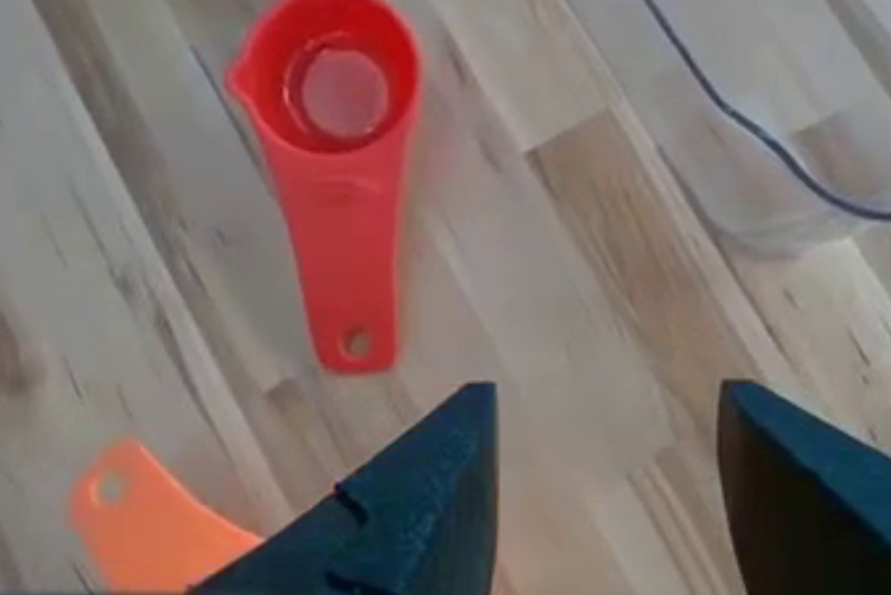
- To make space for a caption beside the orange cup at 152,519, away from the red cup at 323,93, should the image be padded on the left or right edge? Return JSON.
- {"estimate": "left"}
- With the origin at the orange cup at 152,519 and x increasing to the right in the image, is the red cup at 323,93's x coordinate negative or positive? Return JSON.
- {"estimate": "positive"}
- If you crop this photo from the bottom edge upward, is the orange cup at 152,519 the last of the two to be cut away, compared with the red cup at 323,93? Return JSON.
- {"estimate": "no"}
- Plotting raw top-origin pixel (x, y) centers on a standard y-up chart, which point sits nearer the chart's top, the red cup at 323,93 or the orange cup at 152,519? Return JSON.
- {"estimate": "the orange cup"}
